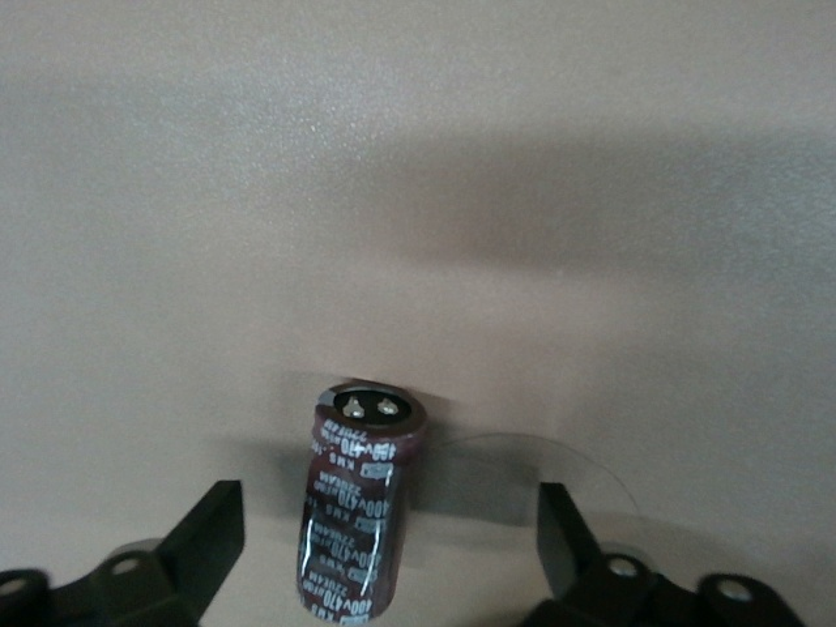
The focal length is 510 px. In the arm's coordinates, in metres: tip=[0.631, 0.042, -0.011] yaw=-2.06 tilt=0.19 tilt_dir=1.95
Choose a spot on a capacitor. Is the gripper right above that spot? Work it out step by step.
Capacitor: at (355, 504)
Where the gripper would land: (390, 510)
Gap right in the image ~ -0.003 m
Gap up in the image ~ 0.022 m
Image right, in the arm's axes = (cos(yaw), sin(yaw)) = (cos(-2.06), sin(-2.06)) = (-0.470, -0.883)
Image up, in the arm's axes = (-sin(yaw), cos(yaw)) = (0.883, -0.470)
Move = gap right * image right + gap up * image up = -0.003 * (-0.470, -0.883) + 0.022 * (0.883, -0.470) = (0.021, -0.008) m
Goal = tip + move = (0.631, 0.042) + (0.021, -0.008) = (0.652, 0.034) m
Length of the move = sqrt(0.021**2 + (-0.008)**2) = 0.022 m
Lined up (within 0.02 m)? 0.022 >= 0.02, so no
